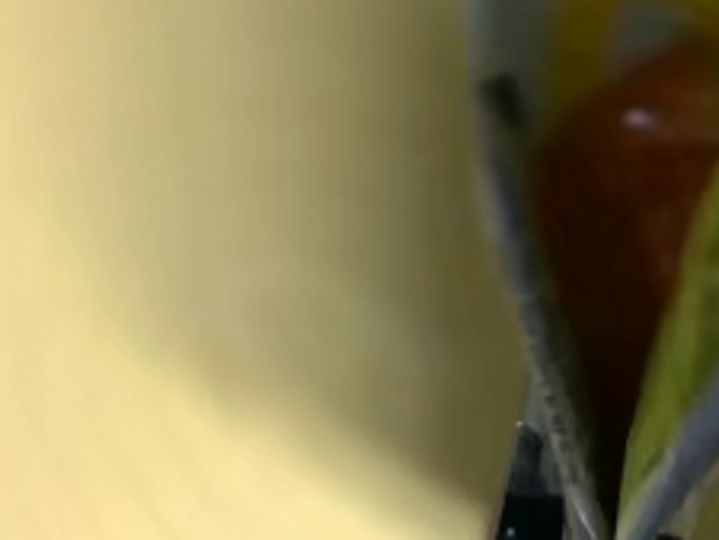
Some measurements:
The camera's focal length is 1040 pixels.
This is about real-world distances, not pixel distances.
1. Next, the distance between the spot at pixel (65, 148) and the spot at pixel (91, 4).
about 0.6 inches
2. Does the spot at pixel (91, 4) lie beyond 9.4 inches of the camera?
no
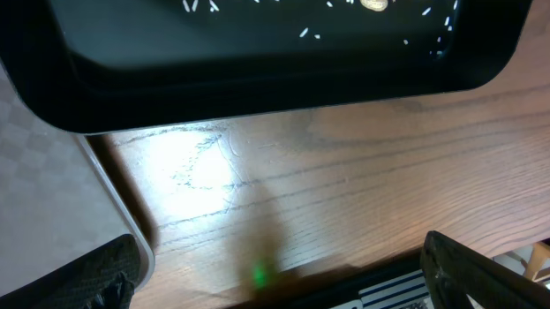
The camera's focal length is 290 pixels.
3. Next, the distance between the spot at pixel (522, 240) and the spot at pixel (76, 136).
about 19.1 inches
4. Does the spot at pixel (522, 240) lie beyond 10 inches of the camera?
yes
